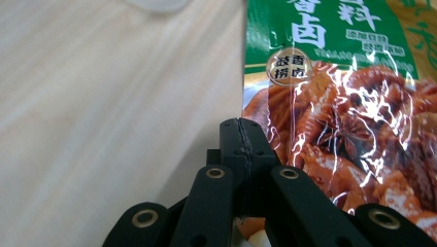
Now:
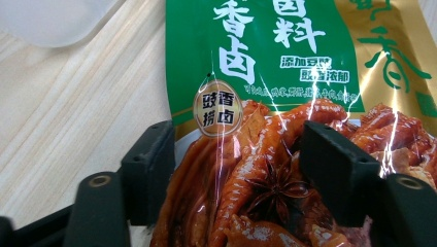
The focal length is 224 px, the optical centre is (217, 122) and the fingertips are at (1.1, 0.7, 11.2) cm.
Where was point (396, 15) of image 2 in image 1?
[435, 16]
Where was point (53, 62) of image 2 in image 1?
[152, 25]
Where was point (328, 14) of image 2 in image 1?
[381, 6]
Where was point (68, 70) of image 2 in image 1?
[167, 33]
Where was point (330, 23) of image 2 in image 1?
[383, 12]
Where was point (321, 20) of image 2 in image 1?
[375, 9]
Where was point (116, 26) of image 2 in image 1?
[204, 0]
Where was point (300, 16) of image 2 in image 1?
[359, 4]
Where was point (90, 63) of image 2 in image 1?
[186, 29]
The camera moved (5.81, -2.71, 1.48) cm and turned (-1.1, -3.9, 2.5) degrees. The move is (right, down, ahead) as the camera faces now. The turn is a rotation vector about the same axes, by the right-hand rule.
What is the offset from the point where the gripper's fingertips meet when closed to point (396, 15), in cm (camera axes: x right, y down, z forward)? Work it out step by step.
In image 1: (435, 16)
Lens distortion: small
Without the rotation = (435, 16) rotated by (1.1, 3.9, -2.5) degrees = (464, -8)
Shift in x = 464 - 396 = 68 px
Pixels from centre = 464 - 217 = 247 px
Depth = (focal length × move right - pixels from centre × move ahead) / shift = (224 × 5.81 - 247 × 1.48) / 68 = (1301.44 - 365.56) / 68 = 935.88 / 68 = 13.8 cm
Right of the camera ≈ 11.2 cm
Down from the camera ≈ -6.6 cm
From the fingertips = (right, down, depth) - fingertips = (11.2, -6.6, 13.8) - (1.1, 0.7, 11.2) = (10.1, -7.3, 2.6) cm
If I closed now, would that point be between the fingertips? no
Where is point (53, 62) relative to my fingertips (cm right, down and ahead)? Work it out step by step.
In image 1: (152, 25)
Lens distortion: small
Without the rotation = (152, 25) rotated by (1.1, 3.9, -2.5) degrees = (164, 24)
Shift in x = 164 - 53 = 111 px
Pixels from centre = 164 - 217 = -53 px
Depth = (focal length × move right - pixels from centre × move ahead) / shift = (224 × 5.81 - (-53) × 1.48) / 111 = (1301.44 - (-78.44)) / 111 = 1379.88 / 111 = 12.4 cm
Right of the camera = (x - centre x) × depth / focal length = (53 - 217) × 12.4 / 224 = -9.1 cm
Down from the camera = (y - centre y) × depth / focal length = (62 - 122) × 12.4 / 224 = -3.3 cm
From the fingertips = (right, down, depth) - fingertips = (-9.1, -3.3, 12.4) - (1.1, 0.7, 11.2) = (-10.2, -4.0, 1.2) cm
If I closed now, would that point be between the fingertips? no
